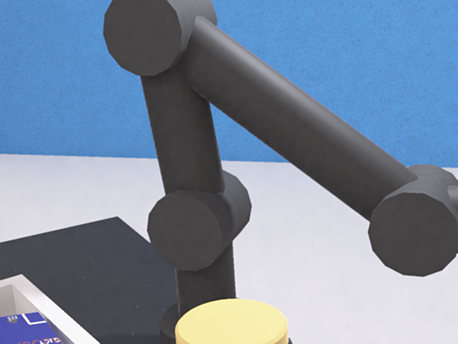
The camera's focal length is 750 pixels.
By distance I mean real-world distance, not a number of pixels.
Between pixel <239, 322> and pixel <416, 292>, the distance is 195.4 cm.
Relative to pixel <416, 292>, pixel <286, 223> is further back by 64.5 cm.
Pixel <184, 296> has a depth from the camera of 73.1 cm.
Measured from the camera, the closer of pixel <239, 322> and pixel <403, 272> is pixel <239, 322>.
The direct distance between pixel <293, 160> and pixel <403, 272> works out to 13.4 cm.
